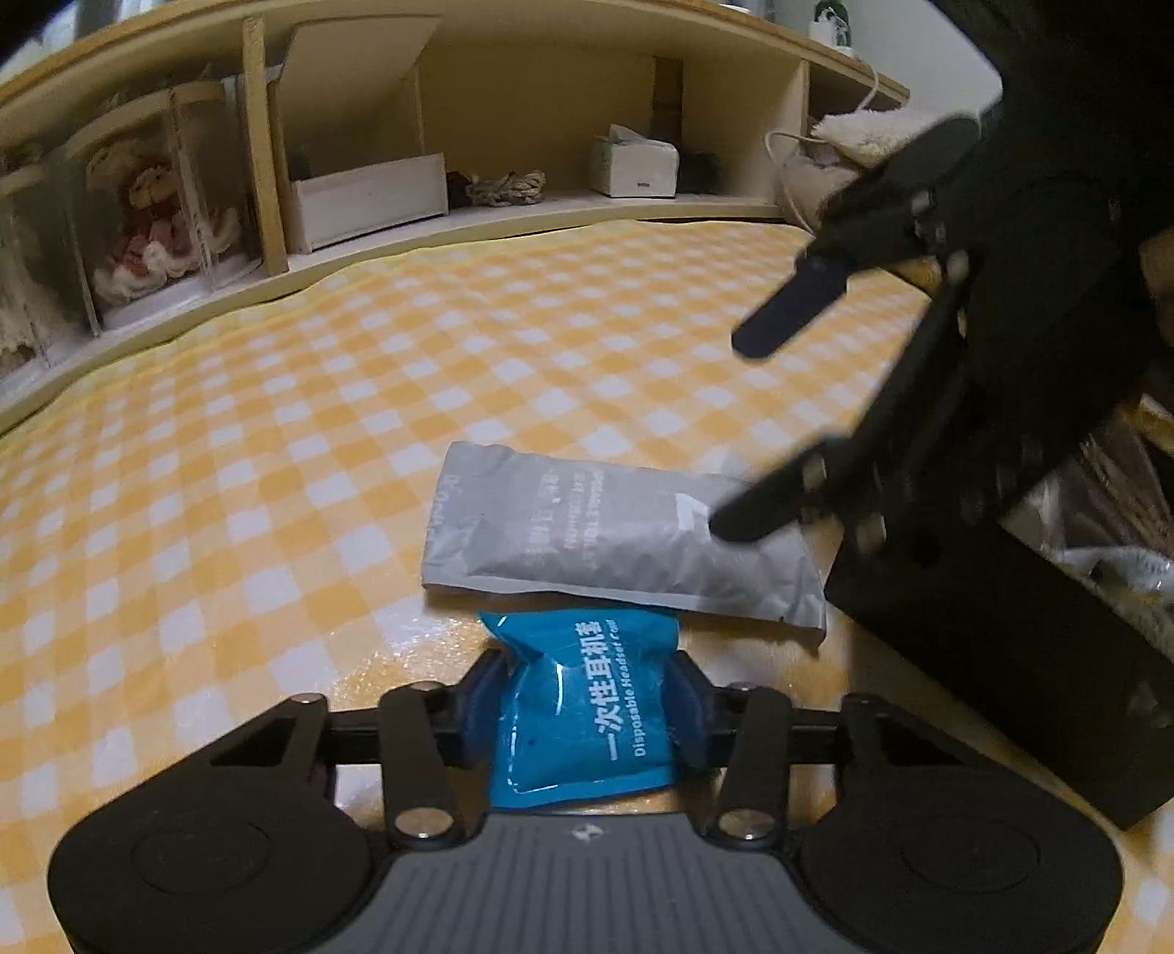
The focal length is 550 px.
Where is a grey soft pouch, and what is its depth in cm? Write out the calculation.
Position in the image: (515, 521)
Opposite edges: (431, 512), (808, 552)
Size in pixels = sqrt((808 - 431)^2 + (552 - 512)^2) = 379 px
True size ≈ 13.8 cm
Distance = focal length * true size / size in pixels = 550 * 13.8 / 379 = 20.0 cm
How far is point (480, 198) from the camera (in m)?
0.560
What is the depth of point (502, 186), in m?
0.549
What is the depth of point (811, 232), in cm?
62.1
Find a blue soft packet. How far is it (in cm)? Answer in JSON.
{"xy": [580, 726], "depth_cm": 14.2}
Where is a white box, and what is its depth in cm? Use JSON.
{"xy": [336, 207], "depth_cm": 43.3}
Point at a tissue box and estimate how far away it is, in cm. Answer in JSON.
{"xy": [637, 166], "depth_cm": 58.1}
